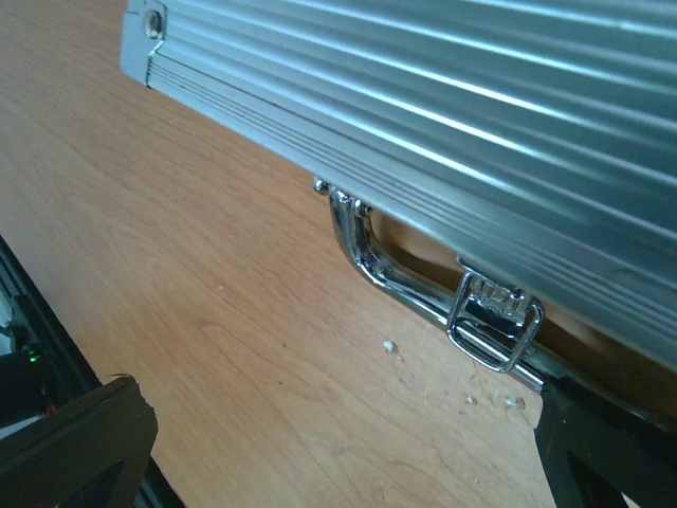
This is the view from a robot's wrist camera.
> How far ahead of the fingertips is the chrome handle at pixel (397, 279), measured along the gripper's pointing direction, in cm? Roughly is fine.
4 centimeters
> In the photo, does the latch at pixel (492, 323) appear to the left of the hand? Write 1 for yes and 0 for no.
0
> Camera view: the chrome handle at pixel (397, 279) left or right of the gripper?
right
